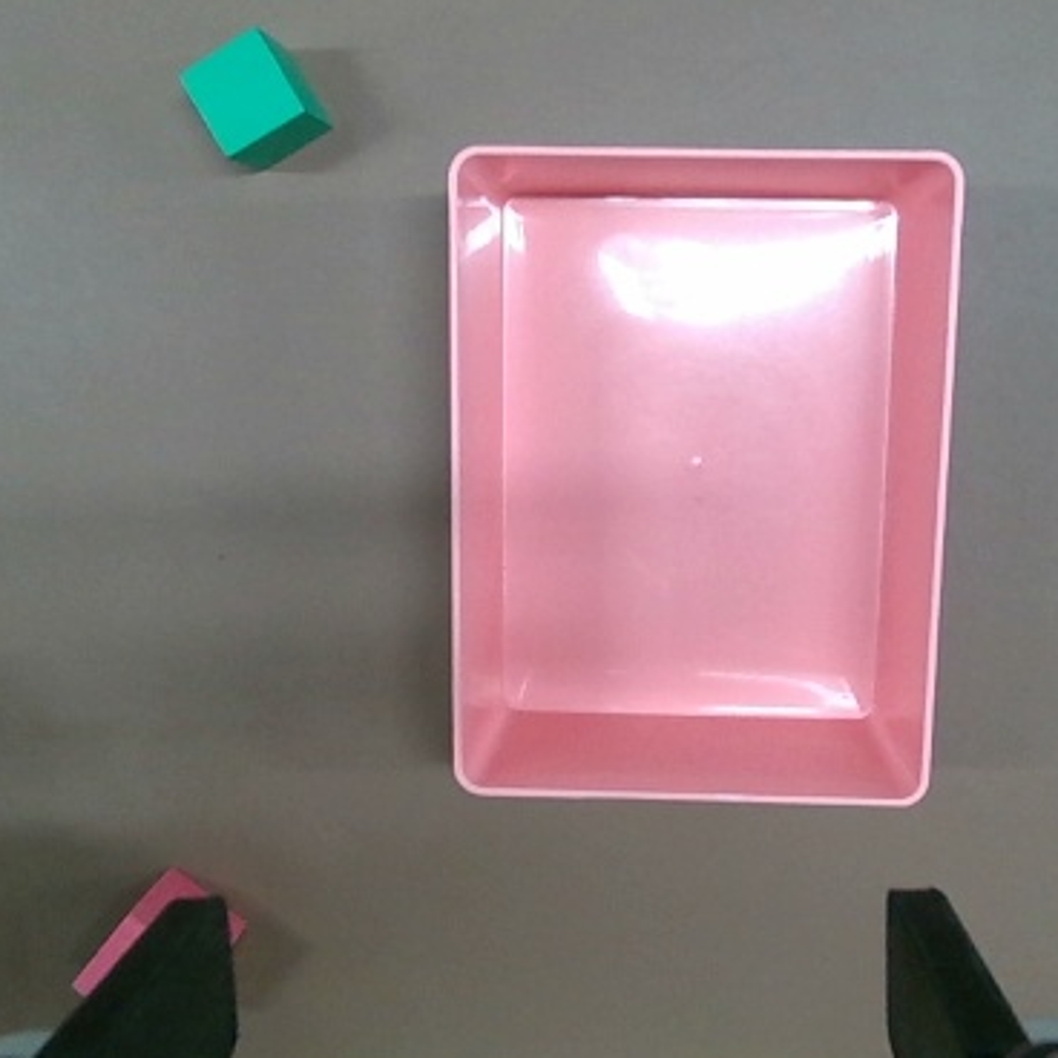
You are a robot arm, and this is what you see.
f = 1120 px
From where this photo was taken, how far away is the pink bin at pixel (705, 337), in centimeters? 62.5 centimeters
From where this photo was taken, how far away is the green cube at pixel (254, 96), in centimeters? 56.1 centimeters
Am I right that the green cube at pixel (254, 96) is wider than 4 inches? no
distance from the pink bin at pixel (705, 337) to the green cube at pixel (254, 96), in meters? 0.267 meters
